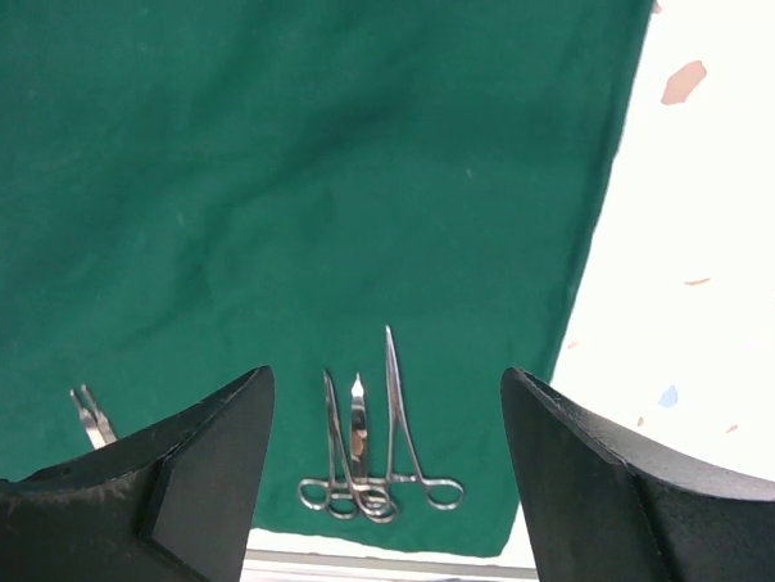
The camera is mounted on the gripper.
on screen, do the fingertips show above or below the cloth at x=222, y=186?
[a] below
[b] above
[a] below
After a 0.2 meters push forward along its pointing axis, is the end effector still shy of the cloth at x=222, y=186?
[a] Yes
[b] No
[b] No
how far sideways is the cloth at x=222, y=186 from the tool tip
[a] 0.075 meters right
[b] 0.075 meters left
[b] 0.075 meters left
